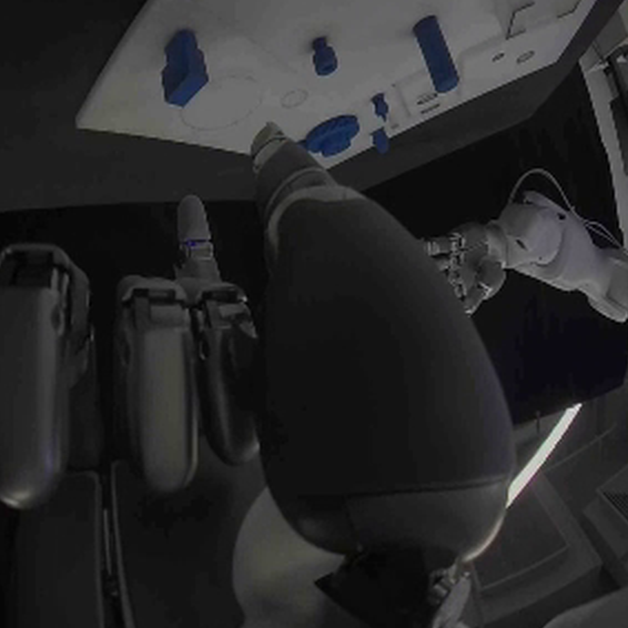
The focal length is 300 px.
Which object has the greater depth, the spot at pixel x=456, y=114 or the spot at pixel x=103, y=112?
The spot at pixel x=456, y=114.
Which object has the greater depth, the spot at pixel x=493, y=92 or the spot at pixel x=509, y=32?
The spot at pixel x=493, y=92.
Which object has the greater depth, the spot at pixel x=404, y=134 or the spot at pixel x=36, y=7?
The spot at pixel x=404, y=134.
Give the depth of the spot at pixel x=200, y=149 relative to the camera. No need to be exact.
247 millimeters.
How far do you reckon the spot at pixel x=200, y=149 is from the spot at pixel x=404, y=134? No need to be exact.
328 millimeters.
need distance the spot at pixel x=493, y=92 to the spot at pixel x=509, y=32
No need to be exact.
236 millimeters.
